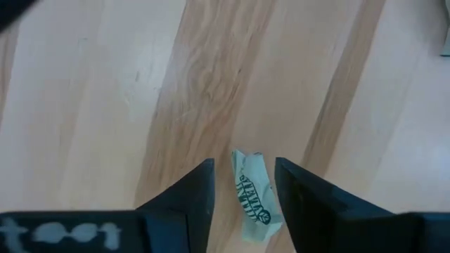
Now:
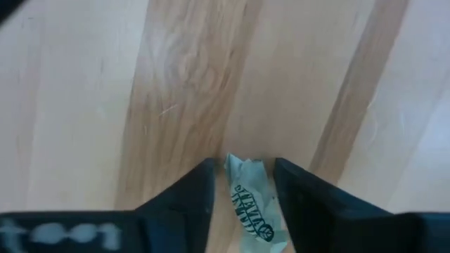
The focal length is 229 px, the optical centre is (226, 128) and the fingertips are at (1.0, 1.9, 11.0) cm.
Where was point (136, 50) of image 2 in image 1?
[166, 65]
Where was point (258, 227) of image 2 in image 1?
[258, 212]
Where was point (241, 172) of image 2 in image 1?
[245, 164]
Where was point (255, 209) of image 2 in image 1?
[255, 196]
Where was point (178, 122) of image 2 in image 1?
[194, 123]
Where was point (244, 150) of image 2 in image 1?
[247, 147]
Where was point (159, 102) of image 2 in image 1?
[181, 107]
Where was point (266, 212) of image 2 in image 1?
[264, 199]
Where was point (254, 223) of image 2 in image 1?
[255, 209]
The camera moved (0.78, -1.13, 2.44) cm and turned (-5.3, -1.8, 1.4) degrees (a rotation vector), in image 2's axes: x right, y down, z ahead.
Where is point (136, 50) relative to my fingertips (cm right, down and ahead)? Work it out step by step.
In image 1: (166, 65)
Lens distortion: small
With the camera's turn undone = (166, 65) rotated by (5.3, 1.8, -1.4) degrees = (170, 44)
Shift in x = 170 - 136 = 34 px
Pixels from centre = 170 - 226 = -56 px
Depth = (focal length * move right - pixels from centre * move ahead) / shift = (229 * 0.78 - (-56) * 2.44) / 34 = (178.62 - (-136.64)) / 34 = 315.26 / 34 = 9.3 cm
Right of the camera = (x - centre x) * depth / focal length = (136 - 226) * 9.3 / 229 = -3.7 cm
Down from the camera = (y - centre y) * depth / focal length = (50 - 128) * 9.3 / 229 = -3.2 cm
From the fingertips = (right, down, depth) - fingertips = (-3.7, -3.2, 9.3) - (1.0, 1.9, 11.0) = (-4.7, -5.1, -1.7) cm
Between the fingers? no
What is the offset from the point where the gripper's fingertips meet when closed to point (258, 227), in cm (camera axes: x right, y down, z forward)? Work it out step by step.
In image 1: (258, 212)
Lens distortion: small
With the camera's turn undone = (258, 212) rotated by (5.3, 1.8, -1.4) degrees = (266, 188)
Shift in y = 188 - 227 = -39 px
Pixels from centre = 188 - 128 = 60 px
Depth = (focal length * move down - pixels from centre * move ahead) / shift = (229 * (-1.13) - 60 * 2.44) / (-39) = (-258.77 - 146.4) / (-39) = -405.17 / (-39) = 10.4 cm
Right of the camera = (x - centre x) * depth / focal length = (258 - 226) * 10.4 / 229 = 1.5 cm
Down from the camera = (y - centre y) * depth / focal length = (227 - 128) * 10.4 / 229 = 4.5 cm
From the fingertips = (right, down, depth) - fingertips = (1.5, 4.5, 10.4) - (1.0, 1.9, 11.0) = (0.5, 2.6, -0.6) cm
Between the fingers? no
